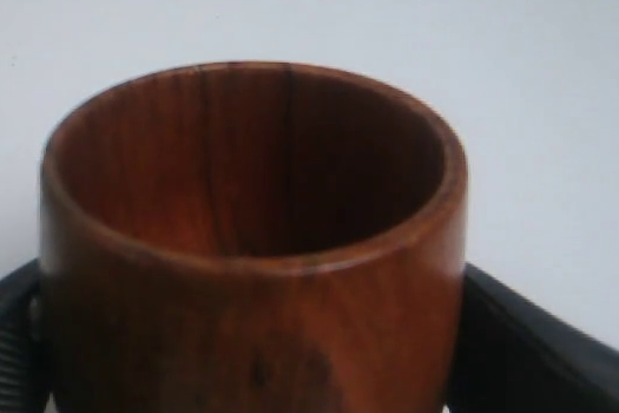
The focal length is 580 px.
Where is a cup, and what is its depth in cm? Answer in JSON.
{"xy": [254, 221], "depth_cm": 13.5}
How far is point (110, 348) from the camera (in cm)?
7.8
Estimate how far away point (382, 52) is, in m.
0.240
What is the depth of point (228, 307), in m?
0.069
